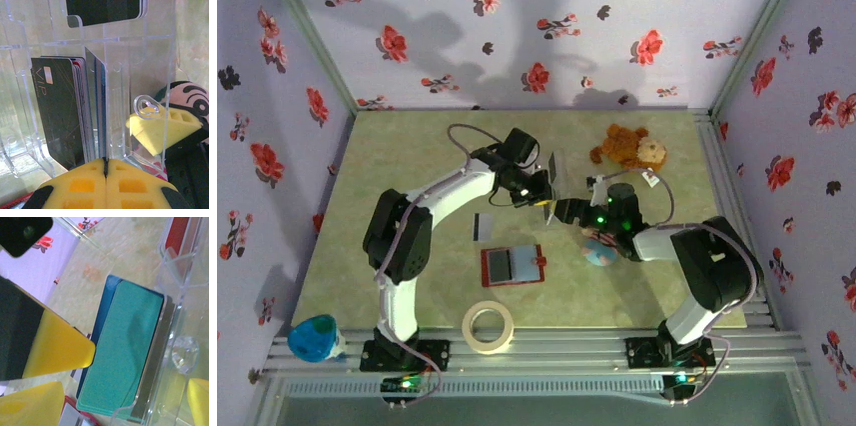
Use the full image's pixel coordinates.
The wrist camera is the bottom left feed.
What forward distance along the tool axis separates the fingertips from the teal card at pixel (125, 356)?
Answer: 24 millimetres
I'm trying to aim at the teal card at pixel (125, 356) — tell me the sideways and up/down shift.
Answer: 0 millimetres to the right / 3 millimetres up
